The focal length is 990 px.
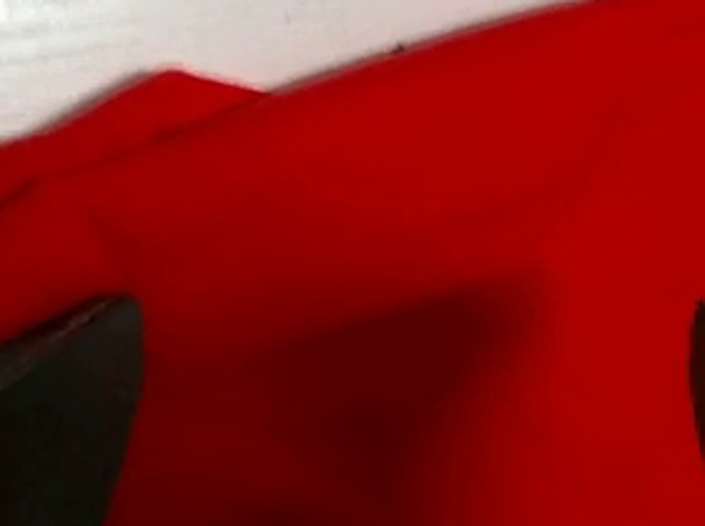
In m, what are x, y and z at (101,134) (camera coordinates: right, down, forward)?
(-0.039, -0.020, 0.158)

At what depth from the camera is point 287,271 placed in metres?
0.17

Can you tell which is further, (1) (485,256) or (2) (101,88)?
(1) (485,256)

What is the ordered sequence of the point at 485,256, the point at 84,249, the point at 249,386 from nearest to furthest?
the point at 84,249 → the point at 249,386 → the point at 485,256

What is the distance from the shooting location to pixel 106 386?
14.1 centimetres

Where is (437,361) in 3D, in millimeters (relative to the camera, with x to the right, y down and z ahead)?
(17, 19, 191)

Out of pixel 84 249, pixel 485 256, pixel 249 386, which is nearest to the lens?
pixel 84 249

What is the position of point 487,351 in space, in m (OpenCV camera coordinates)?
(0.027, 0.018, 0.198)

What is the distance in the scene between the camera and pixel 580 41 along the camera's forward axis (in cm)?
20.8

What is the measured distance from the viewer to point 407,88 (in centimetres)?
18.2

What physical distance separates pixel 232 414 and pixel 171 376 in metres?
0.01

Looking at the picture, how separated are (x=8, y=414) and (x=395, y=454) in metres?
0.09

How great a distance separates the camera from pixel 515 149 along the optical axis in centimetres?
19.9

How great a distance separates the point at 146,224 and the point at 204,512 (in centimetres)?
4.8

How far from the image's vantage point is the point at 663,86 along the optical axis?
9.05 inches

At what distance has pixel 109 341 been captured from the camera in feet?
0.47

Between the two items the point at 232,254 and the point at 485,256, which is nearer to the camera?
the point at 232,254

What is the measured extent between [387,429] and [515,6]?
0.10m

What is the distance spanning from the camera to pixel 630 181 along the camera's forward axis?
0.736 feet

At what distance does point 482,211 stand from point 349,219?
0.107 ft

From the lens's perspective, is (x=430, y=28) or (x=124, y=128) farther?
(x=430, y=28)

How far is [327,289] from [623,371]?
82 millimetres

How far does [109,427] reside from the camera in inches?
5.63
